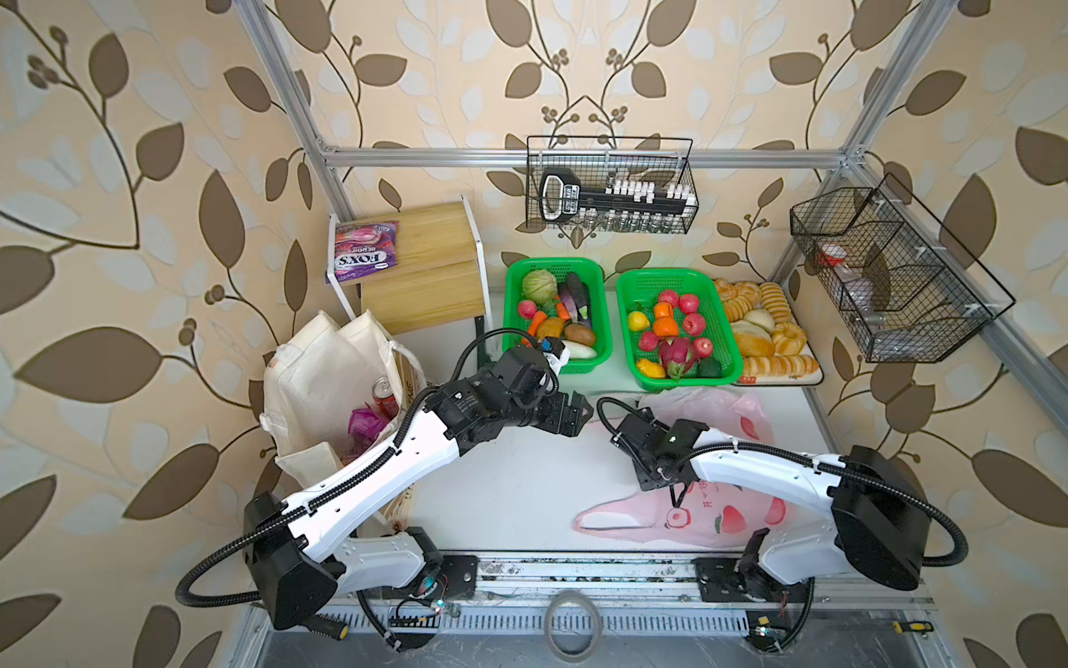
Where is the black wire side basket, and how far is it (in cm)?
(908, 291), 73.8 cm
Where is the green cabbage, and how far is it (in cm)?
(540, 284), 111.7 cm
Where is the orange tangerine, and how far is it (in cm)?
(666, 326), 106.2 cm
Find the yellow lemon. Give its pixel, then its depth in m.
(637, 321), 1.091 m
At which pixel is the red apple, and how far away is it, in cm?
(695, 325), 106.9 cm
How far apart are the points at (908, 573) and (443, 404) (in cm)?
52.9
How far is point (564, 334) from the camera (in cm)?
106.4
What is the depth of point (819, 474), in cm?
46.5
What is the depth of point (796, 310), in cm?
114.9
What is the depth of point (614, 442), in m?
0.69
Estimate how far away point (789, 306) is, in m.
1.15
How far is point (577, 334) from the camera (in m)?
1.05
